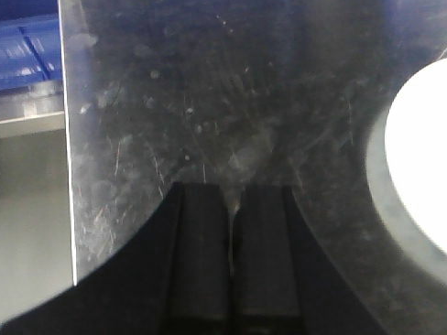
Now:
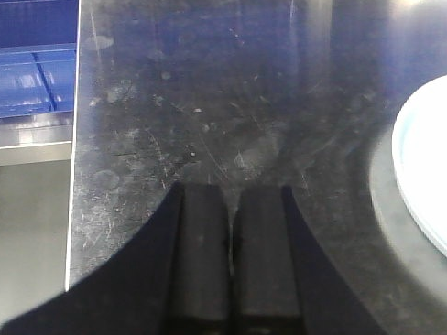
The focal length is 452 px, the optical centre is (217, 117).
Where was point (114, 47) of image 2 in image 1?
[98, 45]
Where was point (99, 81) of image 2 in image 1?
[87, 84]
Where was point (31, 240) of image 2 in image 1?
[42, 200]
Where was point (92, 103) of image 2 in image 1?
[83, 111]
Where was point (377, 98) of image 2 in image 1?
[370, 84]
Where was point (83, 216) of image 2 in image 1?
[85, 229]
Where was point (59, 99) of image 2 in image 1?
[51, 67]
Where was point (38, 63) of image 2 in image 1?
[26, 35]
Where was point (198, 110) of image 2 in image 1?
[190, 110]
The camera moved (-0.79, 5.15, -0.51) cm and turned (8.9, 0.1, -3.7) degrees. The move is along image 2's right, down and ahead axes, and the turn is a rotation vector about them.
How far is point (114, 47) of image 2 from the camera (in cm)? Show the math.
Same point in image 1: (98, 45)
Lens distortion: small
With the camera's turn undone = (98, 45) rotated by (-8.9, -0.1, 3.7) degrees = (101, 108)
Shift in y = 108 − 47 = 61 px
Pixels from centre = 108 − 117 = -9 px
Depth = (focal length × move down − pixels from centre × move ahead) ÷ shift = (452 × 5.15 − (-9) × (-0.51)) ÷ 61 = (2327.8 − 4.59) ÷ 61 = 2323.21 ÷ 61 = 38.1 cm
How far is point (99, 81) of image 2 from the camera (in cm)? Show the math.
Same point in image 1: (87, 84)
Lens distortion: small
With the camera's turn undone = (87, 84) rotated by (-8.9, -0.1, 3.7) degrees = (86, 146)
Shift in y = 146 − 81 = 65 px
Pixels from centre = 146 − 117 = 29 px
Depth = (focal length × move down − pixels from centre × move ahead) ÷ shift = (452 × 5.15 − 29 × (-0.51)) ÷ 65 = (2327.8 − (-14.79)) ÷ 65 = 2342.59 ÷ 65 = 36.0 cm
